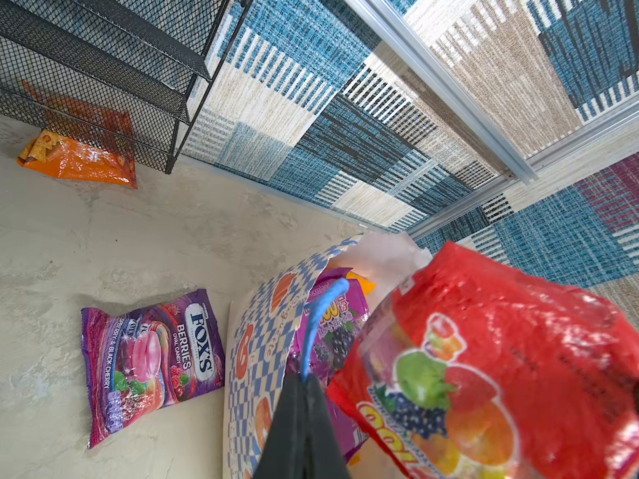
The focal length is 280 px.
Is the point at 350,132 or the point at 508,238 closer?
the point at 350,132

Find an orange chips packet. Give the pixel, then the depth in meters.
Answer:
(78, 160), 0.372 meters

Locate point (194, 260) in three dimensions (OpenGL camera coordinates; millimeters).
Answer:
(-210, -33, -447)

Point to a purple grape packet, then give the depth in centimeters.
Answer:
(334, 318), 32.5 centimeters

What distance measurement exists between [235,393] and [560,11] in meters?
0.680

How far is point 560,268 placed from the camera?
691 mm

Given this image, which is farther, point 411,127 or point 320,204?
point 320,204

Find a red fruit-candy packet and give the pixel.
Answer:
(511, 361)

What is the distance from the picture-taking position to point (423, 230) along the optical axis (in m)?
0.966

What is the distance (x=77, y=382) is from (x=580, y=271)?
93.7 cm

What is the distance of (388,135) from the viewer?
2.030 feet

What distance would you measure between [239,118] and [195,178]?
137mm

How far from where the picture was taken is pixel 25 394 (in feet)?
0.876

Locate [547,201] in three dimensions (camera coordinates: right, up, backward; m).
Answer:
(0.571, 0.092, -0.732)

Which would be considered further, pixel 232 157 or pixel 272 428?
pixel 232 157

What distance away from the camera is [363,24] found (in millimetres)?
417

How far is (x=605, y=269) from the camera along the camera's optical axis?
63.5 centimetres

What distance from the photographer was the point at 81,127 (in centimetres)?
36.9

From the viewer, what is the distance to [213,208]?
1.690ft

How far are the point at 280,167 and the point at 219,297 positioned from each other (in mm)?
318
